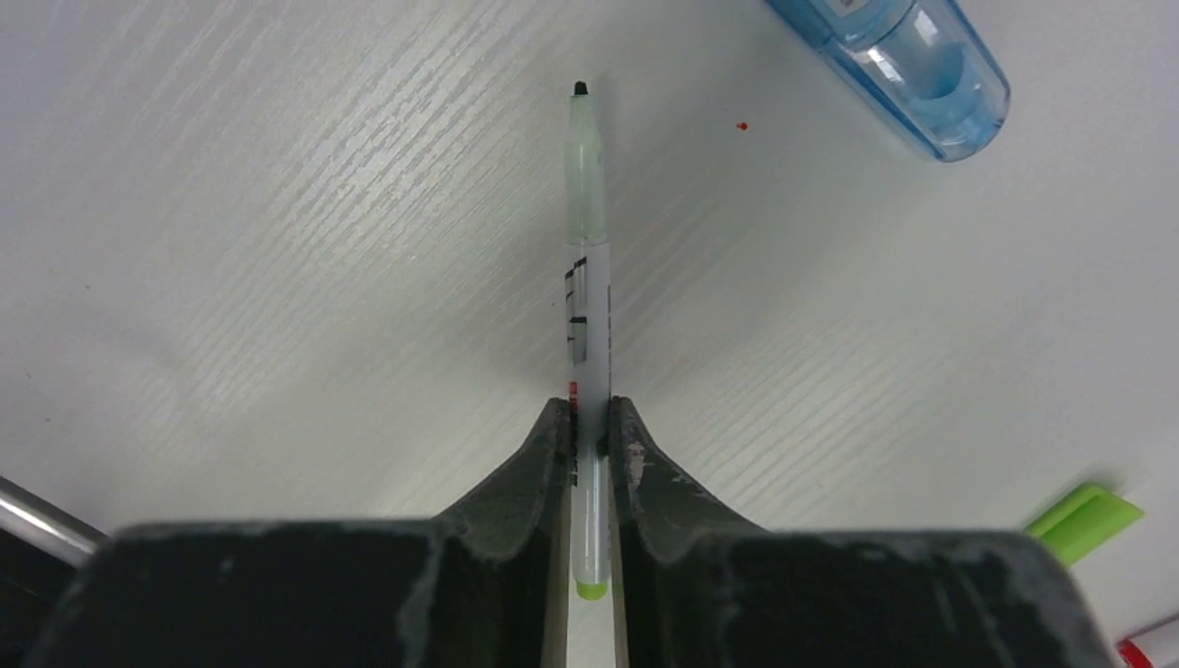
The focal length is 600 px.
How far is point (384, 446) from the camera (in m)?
0.161
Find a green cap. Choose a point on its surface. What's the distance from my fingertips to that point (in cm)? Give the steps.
Where the fingertips would meet: at (590, 411), depth: about 14.9 cm
Green cap: at (1090, 515), depth: about 17.7 cm
Forward = object depth - fingertip depth = 17.7 - 14.9 = 2.8 cm
Right of the fingertips: about 14.9 cm
Down from the fingertips: about 3.5 cm
Straight-line distance = sqrt(forward^2 + right^2 + down^2) = sqrt(2.8^2 + 14.9^2 + 3.5^2) = 15.6 cm
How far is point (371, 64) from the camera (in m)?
0.126
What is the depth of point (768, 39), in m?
0.129
